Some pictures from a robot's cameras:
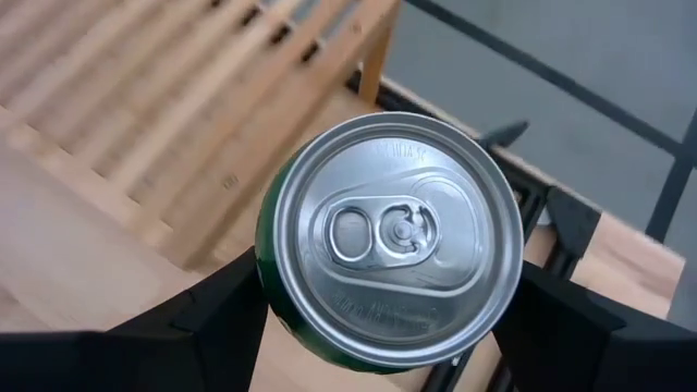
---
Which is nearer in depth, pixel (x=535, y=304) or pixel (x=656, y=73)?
I'd say pixel (x=535, y=304).
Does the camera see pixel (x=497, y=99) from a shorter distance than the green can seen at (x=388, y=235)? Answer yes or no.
No
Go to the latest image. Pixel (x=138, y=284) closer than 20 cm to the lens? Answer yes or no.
No
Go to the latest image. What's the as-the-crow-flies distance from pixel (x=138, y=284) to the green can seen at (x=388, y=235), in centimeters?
That's roughly 36.2 cm.
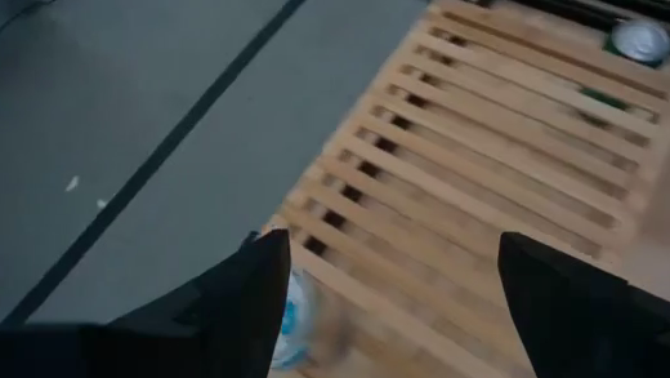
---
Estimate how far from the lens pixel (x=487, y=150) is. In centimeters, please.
About 34.5 cm.
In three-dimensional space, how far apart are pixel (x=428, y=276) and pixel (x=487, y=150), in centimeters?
The distance is about 11.9 cm.
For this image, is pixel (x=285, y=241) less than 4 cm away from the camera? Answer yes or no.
No
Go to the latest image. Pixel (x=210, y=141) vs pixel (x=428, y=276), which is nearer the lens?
Pixel (x=428, y=276) is nearer.
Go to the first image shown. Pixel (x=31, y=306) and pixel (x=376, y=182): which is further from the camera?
Pixel (x=31, y=306) is the more distant one.
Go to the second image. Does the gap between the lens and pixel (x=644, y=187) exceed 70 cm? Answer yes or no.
No
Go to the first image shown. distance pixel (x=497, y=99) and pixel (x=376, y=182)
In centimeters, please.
About 150.2 cm.
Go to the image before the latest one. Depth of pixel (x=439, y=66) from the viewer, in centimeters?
The depth is 143.3 cm.
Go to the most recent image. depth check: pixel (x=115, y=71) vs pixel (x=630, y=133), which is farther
Probably pixel (x=115, y=71).
